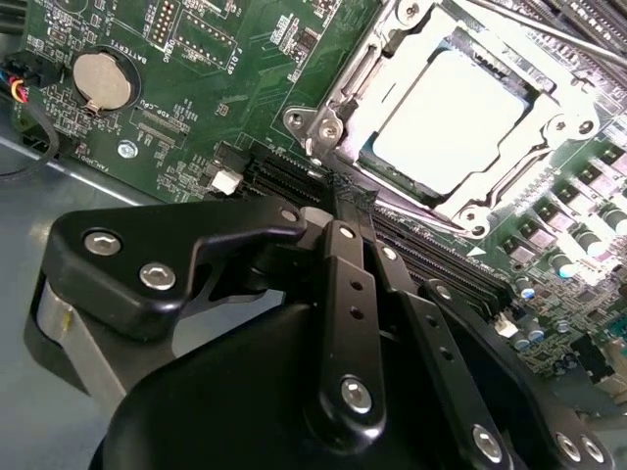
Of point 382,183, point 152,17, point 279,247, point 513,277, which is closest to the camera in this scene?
point 279,247

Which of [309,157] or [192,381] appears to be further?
[309,157]

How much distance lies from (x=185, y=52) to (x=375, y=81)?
0.07m

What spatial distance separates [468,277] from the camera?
185 millimetres

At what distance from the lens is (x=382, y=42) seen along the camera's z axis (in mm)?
127

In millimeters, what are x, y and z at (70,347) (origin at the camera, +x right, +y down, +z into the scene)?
(-45, 21, 72)

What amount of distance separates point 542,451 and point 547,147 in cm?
11.1

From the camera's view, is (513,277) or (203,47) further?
(513,277)

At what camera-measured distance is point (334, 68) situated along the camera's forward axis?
5.38 inches

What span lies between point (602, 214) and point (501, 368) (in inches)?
4.50

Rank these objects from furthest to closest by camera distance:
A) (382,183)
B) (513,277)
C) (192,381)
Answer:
(513,277) → (382,183) → (192,381)

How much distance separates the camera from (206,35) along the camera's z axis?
0.434ft

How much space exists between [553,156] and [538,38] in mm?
47

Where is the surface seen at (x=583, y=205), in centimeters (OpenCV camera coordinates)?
(11.0, -1.1, 15.7)

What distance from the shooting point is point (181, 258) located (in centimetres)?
7.9

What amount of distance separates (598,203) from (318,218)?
0.12 m

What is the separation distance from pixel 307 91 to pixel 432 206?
0.07 metres

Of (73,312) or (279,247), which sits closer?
(73,312)

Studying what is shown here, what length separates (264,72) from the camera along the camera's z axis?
13.8 cm

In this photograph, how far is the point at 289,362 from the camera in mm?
72

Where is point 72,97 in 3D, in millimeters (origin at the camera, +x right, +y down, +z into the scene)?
(-91, -52, 146)

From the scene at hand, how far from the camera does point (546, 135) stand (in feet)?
0.47

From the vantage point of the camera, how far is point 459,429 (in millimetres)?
64
